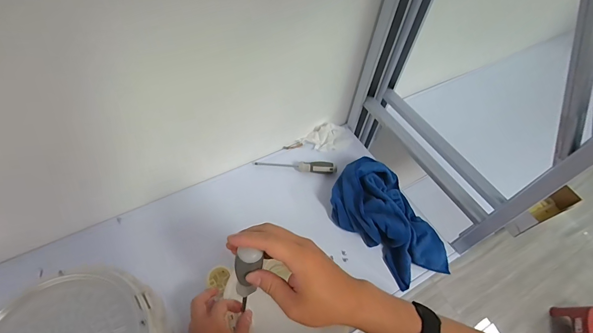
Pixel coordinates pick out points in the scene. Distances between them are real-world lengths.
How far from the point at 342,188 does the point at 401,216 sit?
127 millimetres

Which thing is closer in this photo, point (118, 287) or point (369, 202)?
point (118, 287)

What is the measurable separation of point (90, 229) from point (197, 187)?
220 mm

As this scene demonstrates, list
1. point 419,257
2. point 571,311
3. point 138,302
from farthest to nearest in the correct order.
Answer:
1. point 571,311
2. point 419,257
3. point 138,302

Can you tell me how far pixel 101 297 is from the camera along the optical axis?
362mm

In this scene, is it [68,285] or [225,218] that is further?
[225,218]

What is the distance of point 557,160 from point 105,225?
77.8 centimetres

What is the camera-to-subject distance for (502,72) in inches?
20.24

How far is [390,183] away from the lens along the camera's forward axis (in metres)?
0.68

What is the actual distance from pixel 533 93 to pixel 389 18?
271 millimetres

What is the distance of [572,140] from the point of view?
39.5cm

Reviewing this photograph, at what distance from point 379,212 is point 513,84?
309 millimetres

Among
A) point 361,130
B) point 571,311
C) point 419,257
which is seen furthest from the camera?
point 571,311

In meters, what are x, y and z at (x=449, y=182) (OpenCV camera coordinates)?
(0.310, 0.032, 0.625)

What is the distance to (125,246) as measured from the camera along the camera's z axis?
591 millimetres

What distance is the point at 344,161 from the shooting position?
0.74 m

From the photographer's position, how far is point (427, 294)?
1.54 metres

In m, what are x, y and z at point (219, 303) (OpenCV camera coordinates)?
(-0.113, 0.202, 0.456)

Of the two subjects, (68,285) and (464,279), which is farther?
(464,279)

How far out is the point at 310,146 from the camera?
76.5 cm

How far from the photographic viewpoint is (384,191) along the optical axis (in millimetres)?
628

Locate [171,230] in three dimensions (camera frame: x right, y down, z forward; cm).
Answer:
(-25.3, 13.0, 63.0)

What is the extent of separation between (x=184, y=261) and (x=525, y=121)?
644mm
